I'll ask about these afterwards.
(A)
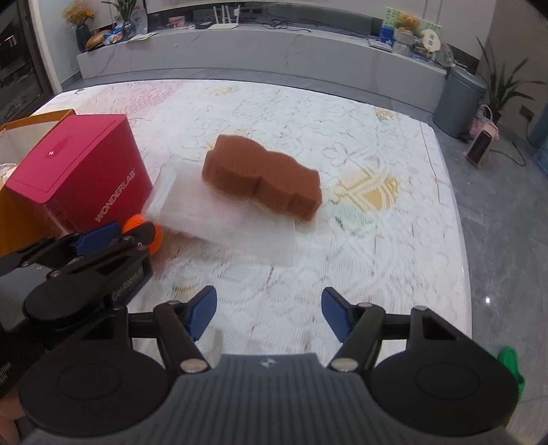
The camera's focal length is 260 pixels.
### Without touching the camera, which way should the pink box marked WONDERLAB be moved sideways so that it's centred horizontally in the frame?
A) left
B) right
B

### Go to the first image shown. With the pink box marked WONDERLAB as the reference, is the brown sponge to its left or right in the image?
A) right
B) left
A

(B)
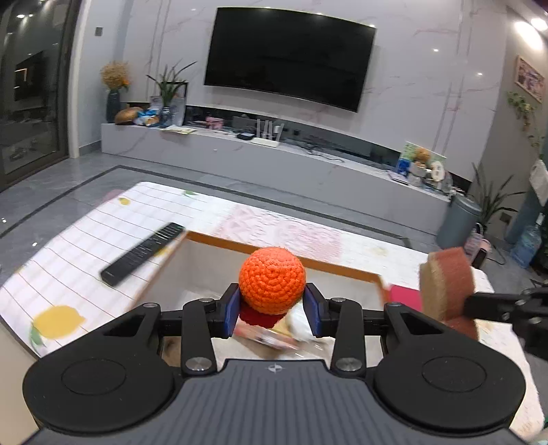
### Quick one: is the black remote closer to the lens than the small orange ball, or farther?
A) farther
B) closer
A

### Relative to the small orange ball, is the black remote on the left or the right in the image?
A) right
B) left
B

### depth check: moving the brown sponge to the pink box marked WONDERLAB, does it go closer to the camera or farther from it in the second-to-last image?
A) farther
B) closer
B

